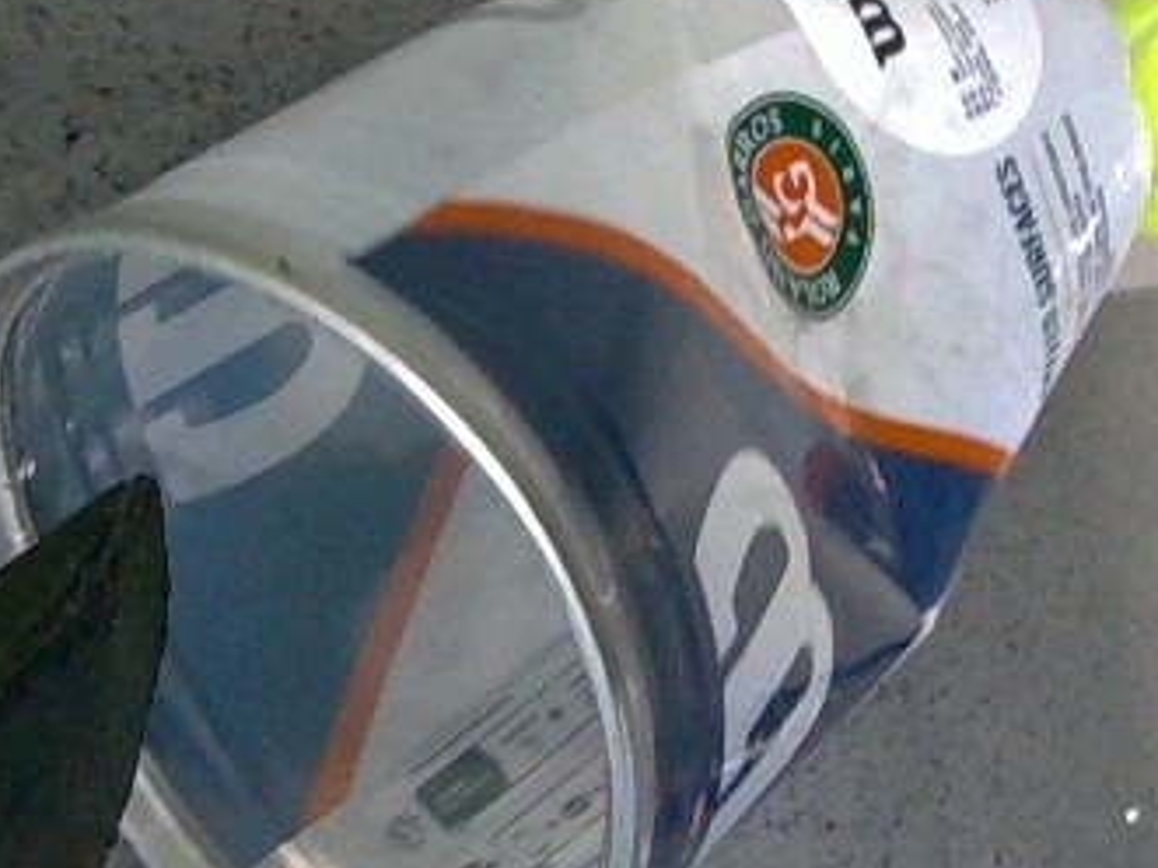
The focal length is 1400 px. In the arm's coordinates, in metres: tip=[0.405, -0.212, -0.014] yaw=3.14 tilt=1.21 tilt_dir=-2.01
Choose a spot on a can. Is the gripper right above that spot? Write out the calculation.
Can: at (579, 376)
Spot straight below the gripper: (614, 564)
Error right in the picture ~ -0.003 m
Error up in the picture ~ 0.015 m
Picture right, in the arm's axes = (cos(yaw), sin(yaw)) = (cos(3.14), sin(3.14)) = (-1.000, 0.002)
Picture up, in the arm's axes = (-sin(yaw), cos(yaw)) = (-0.002, -1.000)
Move = error right * picture right + error up * picture up = -0.003 * (-1.000, 0.002) + 0.015 * (-0.002, -1.000) = (0.003, -0.015) m
Goal = tip + move = (0.405, -0.212) + (0.003, -0.015) = (0.408, -0.227) m
Length of the move = sqrt(0.003**2 + (-0.015)**2) = 0.015 m
Lined up (within 0.02 m)? 0.015 < 0.02, so yes
